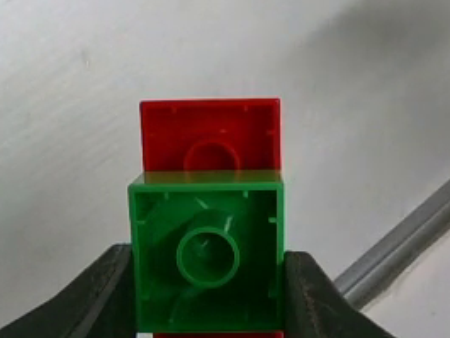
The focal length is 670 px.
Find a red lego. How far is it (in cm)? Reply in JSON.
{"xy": [208, 133], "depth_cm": 15.3}
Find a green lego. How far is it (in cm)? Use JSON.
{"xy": [208, 230], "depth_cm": 13.5}
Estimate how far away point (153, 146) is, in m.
0.154
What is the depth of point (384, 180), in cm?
43.7
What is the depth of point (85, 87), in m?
0.328
